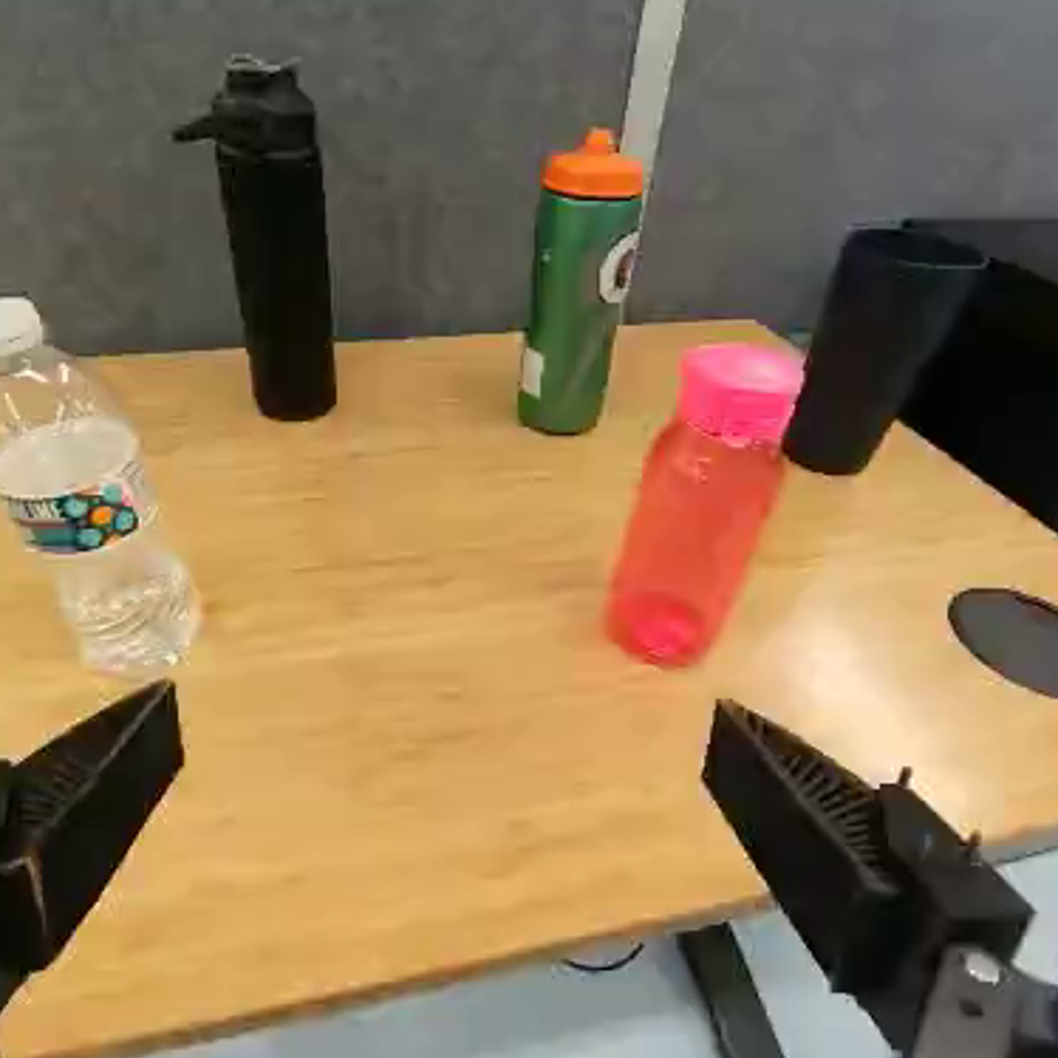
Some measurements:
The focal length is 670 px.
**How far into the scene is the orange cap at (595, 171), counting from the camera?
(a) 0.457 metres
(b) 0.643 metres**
(a)

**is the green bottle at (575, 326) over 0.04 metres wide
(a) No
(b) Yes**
(b)

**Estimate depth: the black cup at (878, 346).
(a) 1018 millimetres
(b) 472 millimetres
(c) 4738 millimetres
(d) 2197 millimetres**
(b)

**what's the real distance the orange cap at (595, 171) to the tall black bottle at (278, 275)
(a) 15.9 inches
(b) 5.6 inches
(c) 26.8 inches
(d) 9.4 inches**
(d)

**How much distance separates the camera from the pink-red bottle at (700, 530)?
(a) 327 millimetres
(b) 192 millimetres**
(a)

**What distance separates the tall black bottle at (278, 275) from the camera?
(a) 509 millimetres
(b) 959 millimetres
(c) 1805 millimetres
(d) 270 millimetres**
(a)

